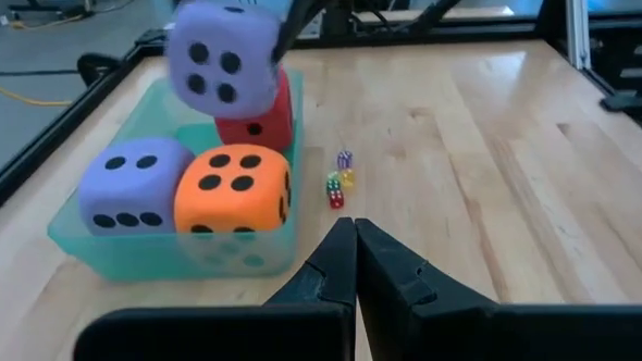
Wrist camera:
For a vector drawn from the purple die at (135, 187) to the orange die at (235, 191) in image coordinates, does its horizontal component point left or right?
[A] right [B] left
-> [A]
A list of the two items meant to run from right to left was accidentally written left to right. Which item heads that mistaken list, the orange die at (235, 191) or the purple die at (135, 187)?
[A] the purple die [B] the orange die
-> [A]
A horizontal line sweeps up the photo from the bottom edge. Which of the purple die at (135, 187) or the red die at (261, 124) does it touch first?
[A] the purple die [B] the red die
-> [A]
To extend this photo's scene beyond the red die at (261, 124), continuing away from the gripper, should I add canvas on the right or left edge?
[A] right [B] left
-> [B]
If the gripper must move toward the red die at (261, 124), should it shift right or left in this view?
[A] right [B] left
-> [B]
Which side edge of the image, left or right, would the green tray at (72, 236) reach first if pushed sideways along the shortest route out?
[A] left [B] right
-> [A]
